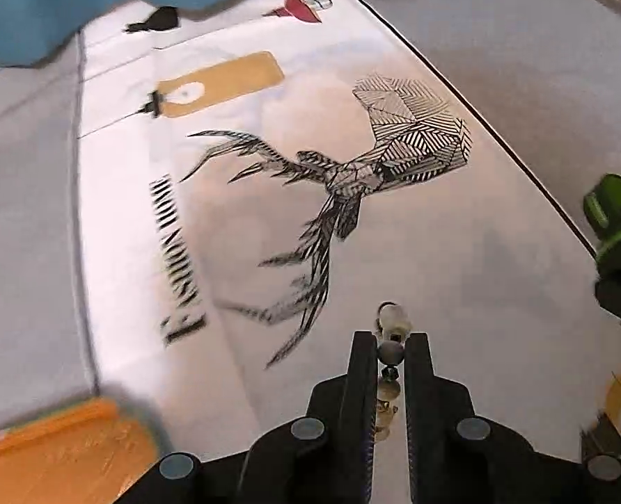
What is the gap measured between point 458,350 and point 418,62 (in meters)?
0.261

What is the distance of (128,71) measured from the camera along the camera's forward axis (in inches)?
14.77

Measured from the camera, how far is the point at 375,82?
1.103ft

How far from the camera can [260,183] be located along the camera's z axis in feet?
0.944

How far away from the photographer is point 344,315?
9.21 inches

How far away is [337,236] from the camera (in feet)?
0.858

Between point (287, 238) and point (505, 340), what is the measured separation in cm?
14.1

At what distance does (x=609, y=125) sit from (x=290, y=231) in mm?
292

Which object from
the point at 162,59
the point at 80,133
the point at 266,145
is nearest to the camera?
the point at 266,145

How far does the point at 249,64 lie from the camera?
1.185ft

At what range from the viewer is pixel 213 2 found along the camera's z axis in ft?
1.280

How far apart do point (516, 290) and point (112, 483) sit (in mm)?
258

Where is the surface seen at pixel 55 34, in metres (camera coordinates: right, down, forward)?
(-0.300, -0.232, 0.375)

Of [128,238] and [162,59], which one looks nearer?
[128,238]

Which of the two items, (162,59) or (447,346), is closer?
(447,346)

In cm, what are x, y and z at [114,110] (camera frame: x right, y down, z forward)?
(-18.2, -12.2, 34.5)

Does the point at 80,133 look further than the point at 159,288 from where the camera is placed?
Yes

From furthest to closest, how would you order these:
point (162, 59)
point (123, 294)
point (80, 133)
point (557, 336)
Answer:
point (162, 59)
point (80, 133)
point (123, 294)
point (557, 336)

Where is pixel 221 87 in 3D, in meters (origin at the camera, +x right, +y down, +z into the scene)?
(-0.081, -0.139, 0.346)

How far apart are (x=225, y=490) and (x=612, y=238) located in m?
0.189

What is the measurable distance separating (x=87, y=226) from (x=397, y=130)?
0.240 m

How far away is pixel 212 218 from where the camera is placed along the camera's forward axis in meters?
0.275

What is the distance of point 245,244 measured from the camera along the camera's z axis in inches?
10.36
